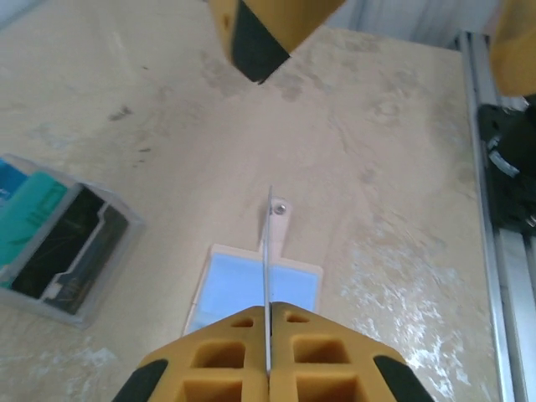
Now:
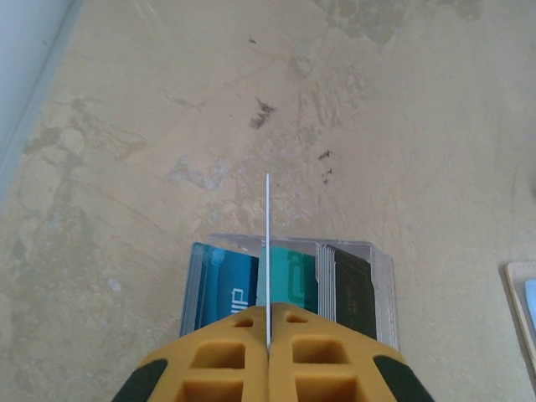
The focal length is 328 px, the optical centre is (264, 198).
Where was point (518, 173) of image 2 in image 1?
[257, 196]
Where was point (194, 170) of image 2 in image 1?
[50, 133]
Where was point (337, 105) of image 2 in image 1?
[173, 123]
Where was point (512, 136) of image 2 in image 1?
[268, 173]
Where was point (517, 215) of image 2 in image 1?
[240, 219]
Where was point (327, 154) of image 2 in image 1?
[146, 150]
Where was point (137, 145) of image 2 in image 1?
[20, 105]
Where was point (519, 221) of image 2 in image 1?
[240, 223]
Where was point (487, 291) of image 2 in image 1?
[193, 259]
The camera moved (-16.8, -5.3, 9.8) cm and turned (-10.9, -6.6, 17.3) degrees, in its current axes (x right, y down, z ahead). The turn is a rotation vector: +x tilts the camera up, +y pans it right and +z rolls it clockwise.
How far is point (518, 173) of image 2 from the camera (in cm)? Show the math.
Match in image 1: (257, 196)
Lens distortion: small
Without the rotation = (257, 196) rotated by (10.9, 6.6, -17.3) degrees = (285, 130)
Shift in x = 285 - 518 = -233 px
Pixels from centre = 285 - 264 = 21 px
Depth = (focal length * move right - pixels from centre * move ahead) / shift = (328 * (-16.8) - 21 * 9.8) / (-233) = (-5510.4 - 205.8) / (-233) = -5716.2 / (-233) = 24.5 cm
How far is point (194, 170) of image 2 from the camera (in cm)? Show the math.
Match in image 1: (50, 133)
Lens distortion: small
Without the rotation = (50, 133) rotated by (10.9, 6.6, -17.3) degrees = (75, 133)
Shift in x = 75 - 194 = -119 px
Pixels from centre = 75 - 264 = -189 px
Depth = (focal length * move right - pixels from centre * move ahead) / shift = (328 * (-16.8) - (-189) * 9.8) / (-119) = (-5510.4 - (-1852.2)) / (-119) = -3658.2 / (-119) = 30.7 cm
